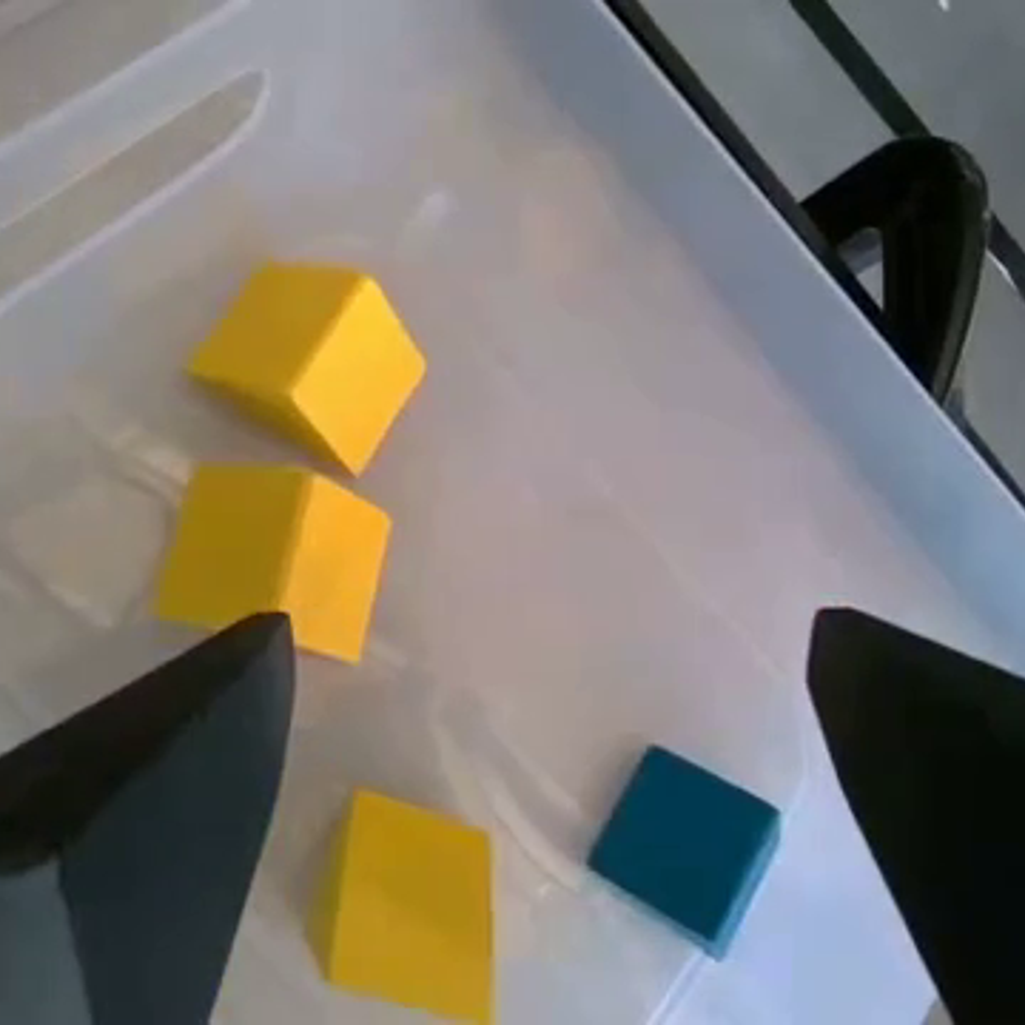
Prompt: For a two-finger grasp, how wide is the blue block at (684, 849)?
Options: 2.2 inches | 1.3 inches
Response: 1.3 inches

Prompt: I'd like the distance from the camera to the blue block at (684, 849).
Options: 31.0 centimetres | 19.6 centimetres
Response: 19.6 centimetres

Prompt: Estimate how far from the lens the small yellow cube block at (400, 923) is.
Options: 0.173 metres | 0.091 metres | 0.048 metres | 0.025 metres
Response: 0.173 metres

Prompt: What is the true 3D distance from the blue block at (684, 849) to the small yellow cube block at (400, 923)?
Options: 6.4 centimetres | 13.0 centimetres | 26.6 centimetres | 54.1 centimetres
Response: 6.4 centimetres

